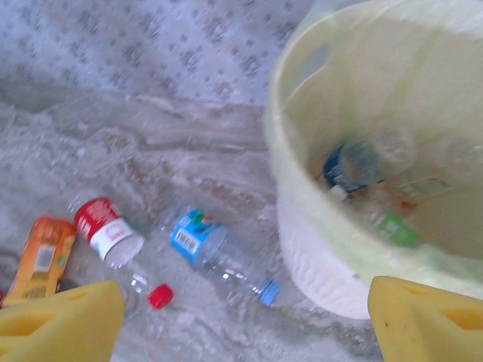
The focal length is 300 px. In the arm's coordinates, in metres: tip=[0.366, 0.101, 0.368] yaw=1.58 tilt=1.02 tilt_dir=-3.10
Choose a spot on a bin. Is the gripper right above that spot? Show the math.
Bin: at (317, 250)
Where the gripper would land: (260, 352)
Error right in the picture: about 0.049 m
Error up in the picture: about 0.058 m
Picture right, in the arm's axes = (cos(yaw), sin(yaw)) = (cos(1.58), sin(1.58)) = (-0.009, 1.000)
Picture up, in the arm's axes = (-sin(yaw), cos(yaw)) = (-1.000, -0.009)
Move = error right * picture right + error up * picture up = 0.049 * (-0.009, 1.000) + 0.058 * (-1.000, -0.009) = (-0.058, 0.048) m
Goal = tip + move = (0.366, 0.101) + (-0.058, 0.048) = (0.308, 0.149) m
Length of the move = sqrt((-0.058)^2 + 0.048^2) = 0.075 m
Lined up (within 0.02 m)? 0.075 >= 0.02, so no
